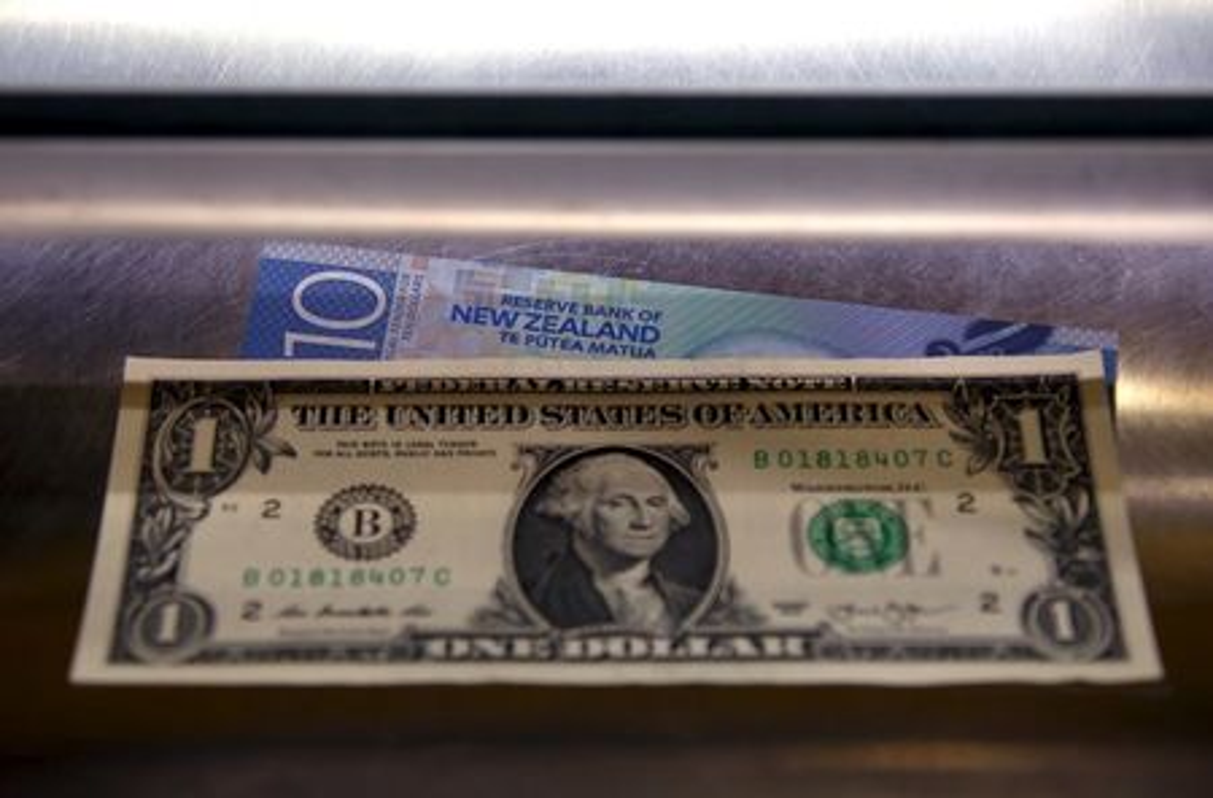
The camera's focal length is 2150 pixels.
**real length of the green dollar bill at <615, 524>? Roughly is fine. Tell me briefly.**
The longest visible dimension of the green dollar bill at <615, 524> is 157 mm.

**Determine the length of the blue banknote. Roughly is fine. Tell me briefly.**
The object referred to as the blue banknote is roughly 138 mm long.

